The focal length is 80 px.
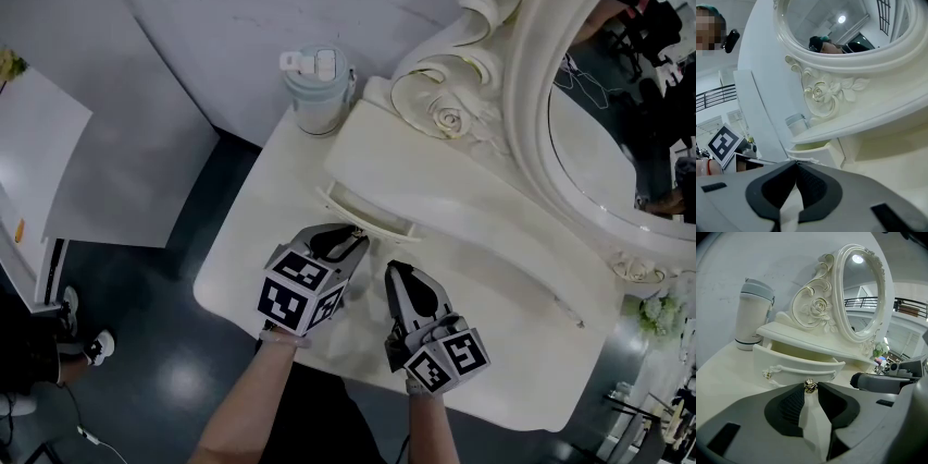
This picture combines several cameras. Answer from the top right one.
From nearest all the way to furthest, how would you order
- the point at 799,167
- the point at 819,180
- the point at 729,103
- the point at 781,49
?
the point at 819,180
the point at 799,167
the point at 781,49
the point at 729,103

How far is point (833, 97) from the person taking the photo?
0.807 ft

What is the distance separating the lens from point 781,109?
581 millimetres

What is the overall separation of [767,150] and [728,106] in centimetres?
291.2

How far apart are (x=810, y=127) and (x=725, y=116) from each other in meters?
3.257

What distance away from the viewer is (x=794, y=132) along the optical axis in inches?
13.66

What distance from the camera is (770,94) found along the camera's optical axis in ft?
2.078

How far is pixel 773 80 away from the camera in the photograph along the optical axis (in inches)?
21.28

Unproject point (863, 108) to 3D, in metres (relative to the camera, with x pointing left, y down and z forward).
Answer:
(-0.141, -0.021, 0.204)

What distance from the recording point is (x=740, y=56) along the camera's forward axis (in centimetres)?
125.2

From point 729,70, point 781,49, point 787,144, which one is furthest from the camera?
point 729,70

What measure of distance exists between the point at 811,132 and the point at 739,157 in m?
0.206

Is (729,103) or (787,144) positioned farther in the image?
(729,103)

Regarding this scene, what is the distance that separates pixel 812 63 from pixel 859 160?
11.71 inches

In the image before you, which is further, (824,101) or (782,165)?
(824,101)

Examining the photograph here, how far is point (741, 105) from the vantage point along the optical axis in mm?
652

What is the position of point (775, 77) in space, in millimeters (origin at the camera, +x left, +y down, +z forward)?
(258, -291, 514)

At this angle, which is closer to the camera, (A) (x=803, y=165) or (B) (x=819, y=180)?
(B) (x=819, y=180)

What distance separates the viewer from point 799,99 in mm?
426

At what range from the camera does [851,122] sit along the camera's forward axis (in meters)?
0.125

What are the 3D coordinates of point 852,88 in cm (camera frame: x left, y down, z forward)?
(-11.1, -7.5, 20.8)

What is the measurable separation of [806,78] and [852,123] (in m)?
0.241

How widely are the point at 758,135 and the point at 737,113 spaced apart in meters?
2.866
